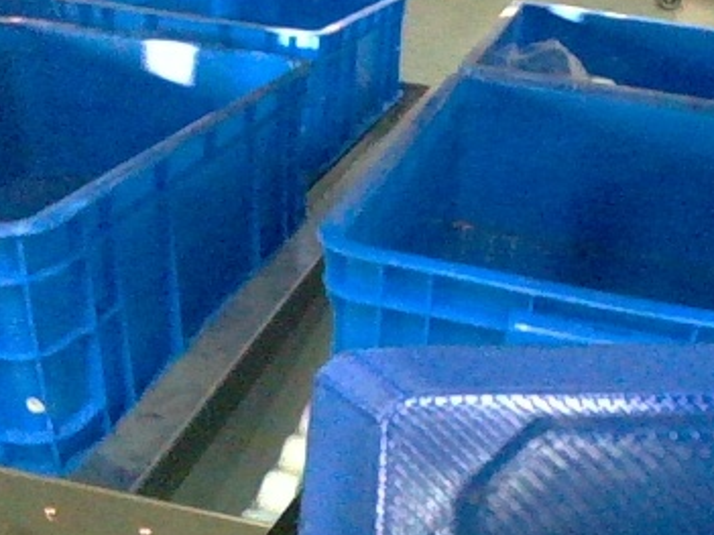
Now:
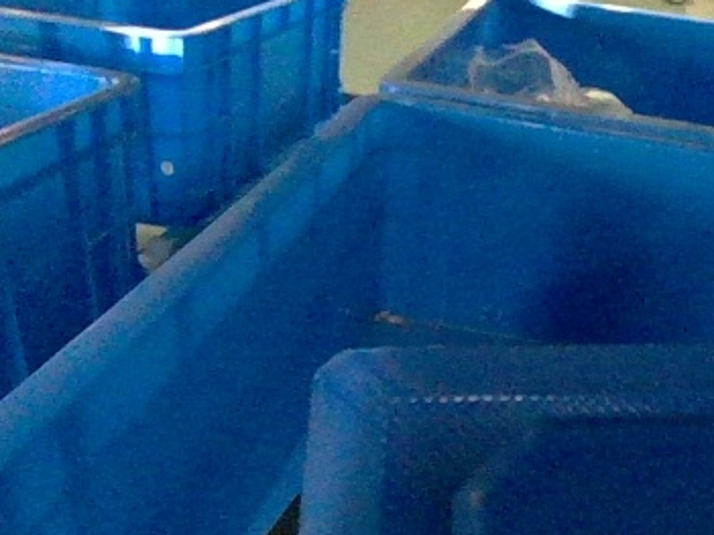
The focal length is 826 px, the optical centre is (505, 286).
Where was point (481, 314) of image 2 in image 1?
[524, 222]
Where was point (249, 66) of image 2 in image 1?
[350, 57]
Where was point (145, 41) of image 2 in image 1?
[292, 39]
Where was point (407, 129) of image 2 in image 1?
[479, 96]
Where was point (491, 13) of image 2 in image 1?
[521, 19]
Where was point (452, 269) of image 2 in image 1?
[505, 191]
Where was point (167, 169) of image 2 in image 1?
[303, 130]
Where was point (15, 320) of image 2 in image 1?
[253, 205]
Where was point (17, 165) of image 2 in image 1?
[260, 111]
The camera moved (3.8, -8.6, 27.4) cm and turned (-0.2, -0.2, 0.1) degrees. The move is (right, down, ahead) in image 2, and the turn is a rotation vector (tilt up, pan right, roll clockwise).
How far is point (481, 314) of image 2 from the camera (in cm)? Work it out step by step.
Match in image 1: (524, 222)
Lens distortion: small
Without the rotation = (524, 222) rotated by (0.2, 0.2, -0.1) degrees = (527, 219)
Shift in y = 219 − 314 = -95 px
Pixels from centre = 219 − 286 = -67 px
Depth = (focal length × move down − pixels from centre × move ahead) ÷ shift = (826 × (-8.6) − (-67) × 27.4) ÷ (-95) = (-7103.6 − (-1835.8)) ÷ (-95) = -5267.8 ÷ (-95) = 55.5 cm
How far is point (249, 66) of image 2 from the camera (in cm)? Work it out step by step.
Match in image 1: (350, 57)
Lens distortion: small
Without the rotation = (350, 57) rotated by (0.2, 0.2, -0.1) degrees = (352, 54)
Shift in x = 352 − 249 = 103 px
Pixels from centre = 352 − 505 = -153 px
Depth = (focal length × move right − pixels from centre × move ahead) ÷ shift = (826 × 3.8 − (-153) × 27.4) ÷ 103 = (3138.8 − (-4192.2)) ÷ 103 = 7331 ÷ 103 = 71.2 cm
